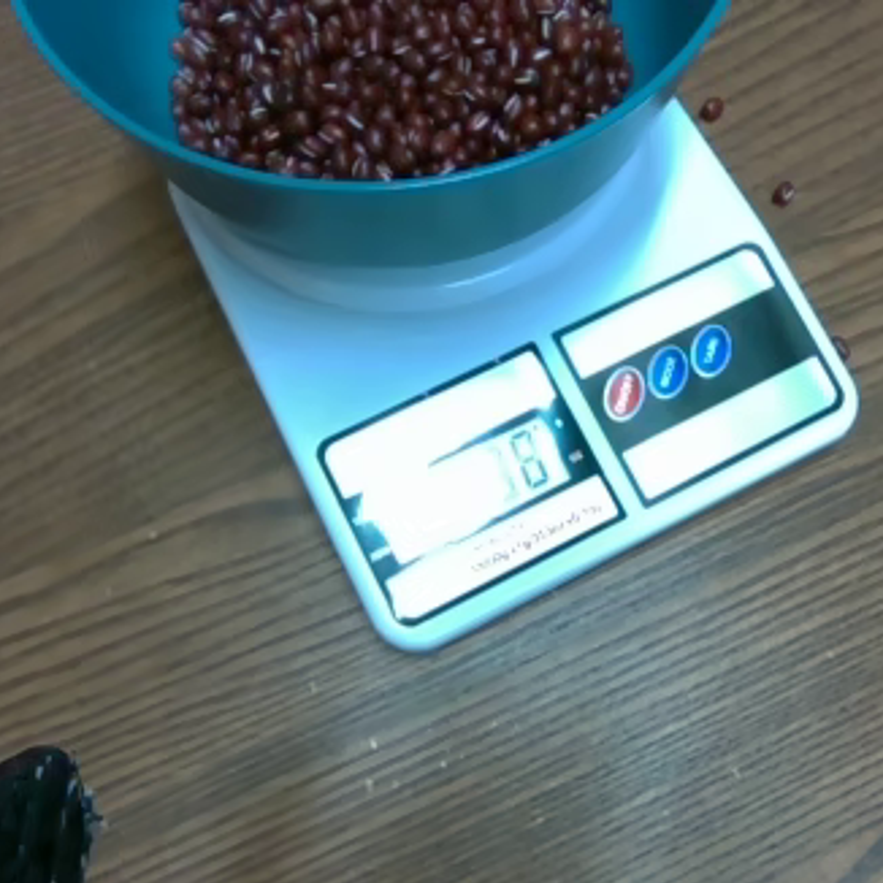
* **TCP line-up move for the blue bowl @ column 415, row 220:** left 2.1 centimetres, up 4.2 centimetres
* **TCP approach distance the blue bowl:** 12.1 centimetres
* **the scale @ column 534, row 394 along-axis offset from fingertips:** 16.1 centimetres
